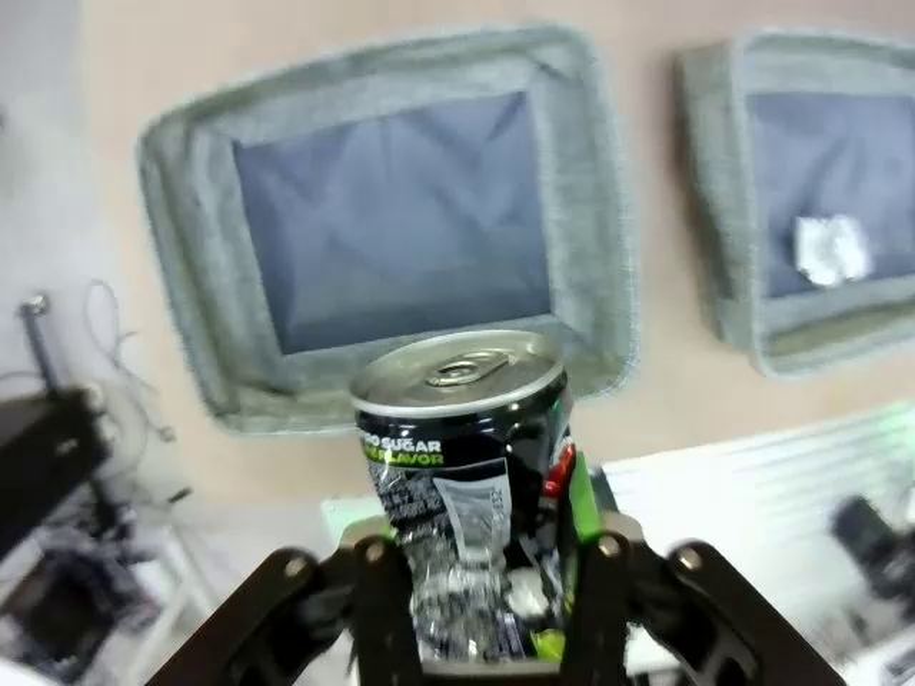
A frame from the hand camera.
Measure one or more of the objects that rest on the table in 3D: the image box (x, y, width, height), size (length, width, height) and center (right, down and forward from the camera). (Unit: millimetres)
- gray fabric basket: [137, 24, 501, 409], [289, 222, 72], [-46, -69, 320] mm

